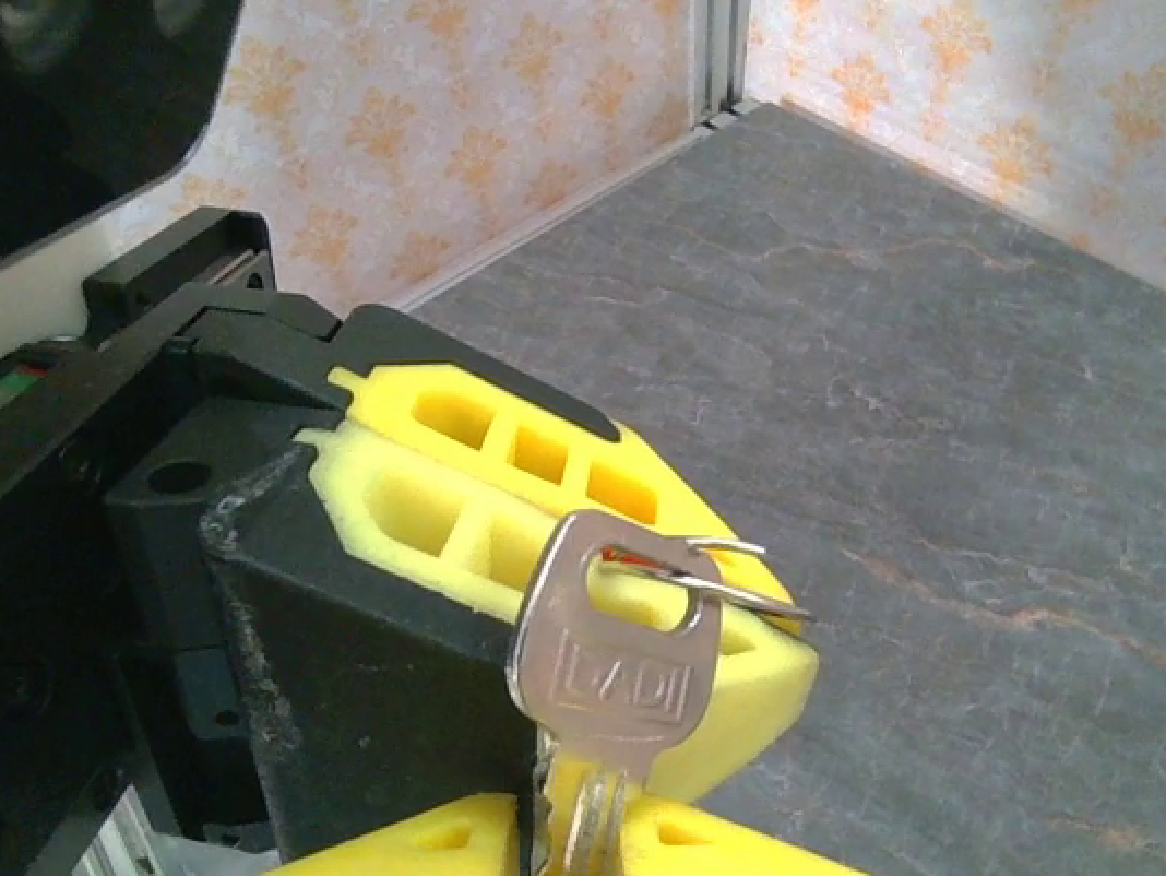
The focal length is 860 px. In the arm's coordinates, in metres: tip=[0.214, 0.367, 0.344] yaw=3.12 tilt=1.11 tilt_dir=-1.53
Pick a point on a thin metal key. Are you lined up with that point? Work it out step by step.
Thin metal key: pixel (621, 691)
Spot straight below the gripper: (566, 831)
Offset right in the image ≈ 0.008 m
Offset up in the image ≈ 0.006 m
Image right, in the arm's axes = (cos(yaw), sin(yaw)) = (cos(3.12), sin(3.12)) = (-1.000, 0.022)
Image up, in the arm's axes = (-sin(yaw), cos(yaw)) = (-0.022, -1.000)
Move = offset right × image right + offset up × image up = 0.008 × (-1.000, 0.022) + 0.006 × (-0.022, -1.000) = (-0.008, -0.006) m
Target = tip + move = (0.214, 0.367) + (-0.008, -0.006) = (0.206, 0.361) m
Length of the move = √((-0.008)² + (-0.006)²) = 0.010 m
Lined up (within 0.02 m)? 0.010 < 0.02, so yes
